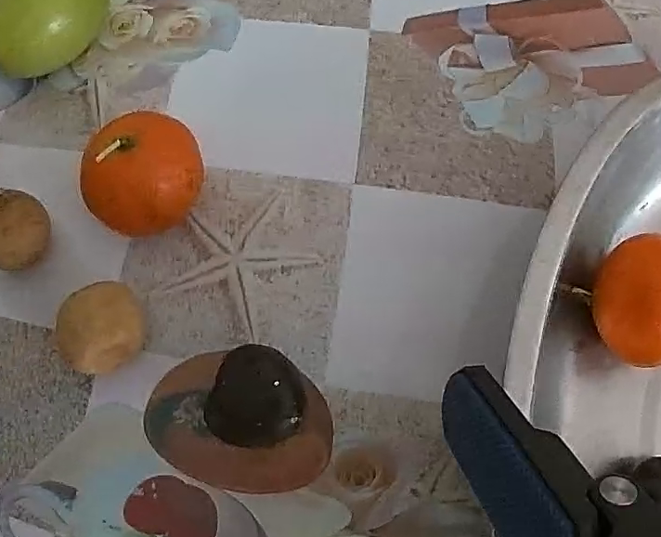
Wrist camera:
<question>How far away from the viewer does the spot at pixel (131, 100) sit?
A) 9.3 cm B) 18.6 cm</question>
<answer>B) 18.6 cm</answer>
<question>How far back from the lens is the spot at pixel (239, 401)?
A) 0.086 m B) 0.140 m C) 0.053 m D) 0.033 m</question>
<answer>B) 0.140 m</answer>
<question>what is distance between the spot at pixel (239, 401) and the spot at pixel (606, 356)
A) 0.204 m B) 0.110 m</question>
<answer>B) 0.110 m</answer>
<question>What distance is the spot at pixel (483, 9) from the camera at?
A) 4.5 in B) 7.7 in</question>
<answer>B) 7.7 in</answer>
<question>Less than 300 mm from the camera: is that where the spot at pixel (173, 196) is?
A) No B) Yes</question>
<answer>B) Yes</answer>
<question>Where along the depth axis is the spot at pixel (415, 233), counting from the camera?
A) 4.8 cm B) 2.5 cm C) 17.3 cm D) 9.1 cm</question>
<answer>C) 17.3 cm</answer>
